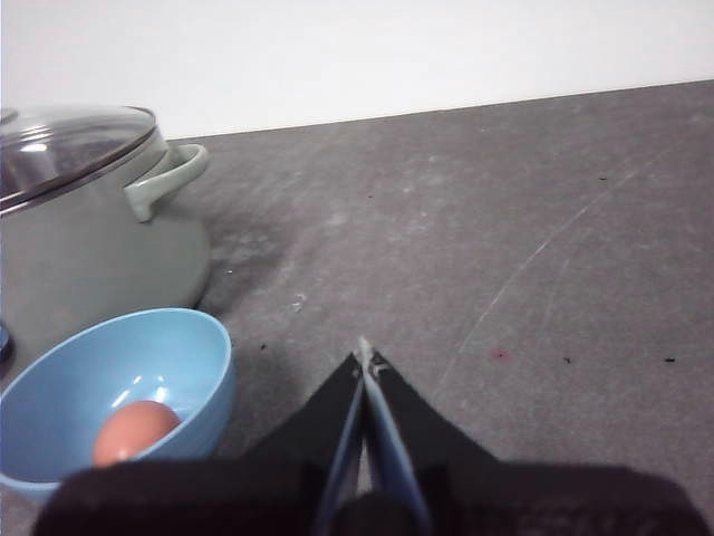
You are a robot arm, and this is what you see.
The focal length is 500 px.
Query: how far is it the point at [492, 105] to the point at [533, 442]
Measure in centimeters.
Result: 58cm
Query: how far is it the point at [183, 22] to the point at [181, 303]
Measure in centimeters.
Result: 58cm
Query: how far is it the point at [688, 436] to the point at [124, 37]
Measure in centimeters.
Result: 88cm
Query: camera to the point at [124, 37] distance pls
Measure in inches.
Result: 31in
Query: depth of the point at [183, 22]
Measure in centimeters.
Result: 76cm
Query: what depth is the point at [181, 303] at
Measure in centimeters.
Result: 36cm
